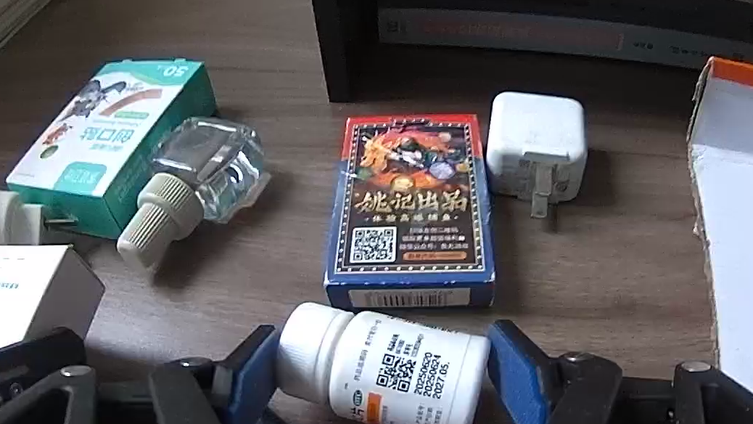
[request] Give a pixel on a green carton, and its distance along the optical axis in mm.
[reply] (x=118, y=133), 229 millimeters
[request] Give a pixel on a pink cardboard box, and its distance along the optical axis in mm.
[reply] no pink cardboard box visible
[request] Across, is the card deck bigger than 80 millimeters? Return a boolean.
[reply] false
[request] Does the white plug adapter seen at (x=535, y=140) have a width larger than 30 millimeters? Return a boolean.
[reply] true
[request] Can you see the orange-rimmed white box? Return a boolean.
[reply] true
